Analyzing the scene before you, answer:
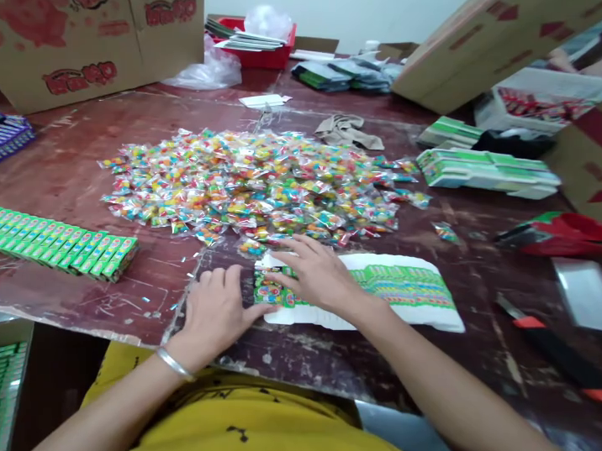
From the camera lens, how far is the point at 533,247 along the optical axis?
2.171 feet

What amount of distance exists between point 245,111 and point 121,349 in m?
0.893

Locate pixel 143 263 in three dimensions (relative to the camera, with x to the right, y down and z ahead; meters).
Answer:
(-0.262, 0.089, 0.401)

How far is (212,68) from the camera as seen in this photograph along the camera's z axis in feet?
2.975

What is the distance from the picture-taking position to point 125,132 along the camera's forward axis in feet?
2.002

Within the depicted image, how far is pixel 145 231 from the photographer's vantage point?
0.436 metres

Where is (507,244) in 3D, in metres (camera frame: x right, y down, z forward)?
(0.368, 0.042, 0.647)

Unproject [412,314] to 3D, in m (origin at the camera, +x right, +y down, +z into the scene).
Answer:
(0.152, 0.170, 0.478)

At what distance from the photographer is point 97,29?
545mm

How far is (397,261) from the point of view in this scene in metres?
0.542

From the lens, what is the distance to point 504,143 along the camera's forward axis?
869mm

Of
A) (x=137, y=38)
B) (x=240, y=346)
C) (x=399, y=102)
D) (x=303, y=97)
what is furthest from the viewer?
(x=399, y=102)

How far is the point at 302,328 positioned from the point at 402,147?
710 mm

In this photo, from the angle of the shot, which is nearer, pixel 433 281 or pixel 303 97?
pixel 433 281

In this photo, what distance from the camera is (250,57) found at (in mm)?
1040

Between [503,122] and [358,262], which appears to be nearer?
[358,262]

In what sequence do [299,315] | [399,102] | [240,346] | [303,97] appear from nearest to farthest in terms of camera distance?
[240,346], [299,315], [303,97], [399,102]

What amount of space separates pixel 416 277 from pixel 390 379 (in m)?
0.201

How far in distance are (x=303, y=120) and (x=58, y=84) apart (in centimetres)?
77.1

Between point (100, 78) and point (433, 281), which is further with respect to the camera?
point (100, 78)

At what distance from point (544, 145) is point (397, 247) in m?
0.664

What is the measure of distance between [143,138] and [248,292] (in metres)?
0.583

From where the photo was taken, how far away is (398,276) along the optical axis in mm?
515
